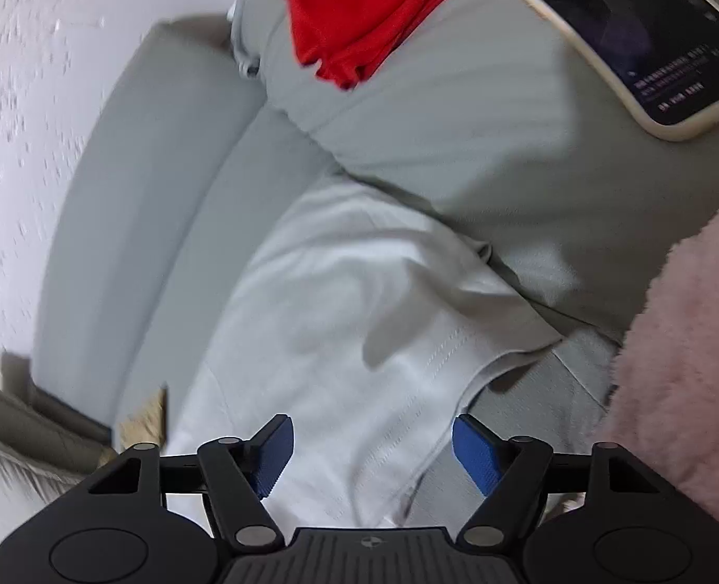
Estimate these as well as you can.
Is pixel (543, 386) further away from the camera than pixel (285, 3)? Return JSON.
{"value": false}

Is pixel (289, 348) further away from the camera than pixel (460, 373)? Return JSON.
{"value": true}

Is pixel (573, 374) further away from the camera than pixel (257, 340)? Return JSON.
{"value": false}

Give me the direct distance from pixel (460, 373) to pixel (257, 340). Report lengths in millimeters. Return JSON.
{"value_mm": 195}

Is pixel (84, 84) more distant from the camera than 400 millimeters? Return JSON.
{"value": true}

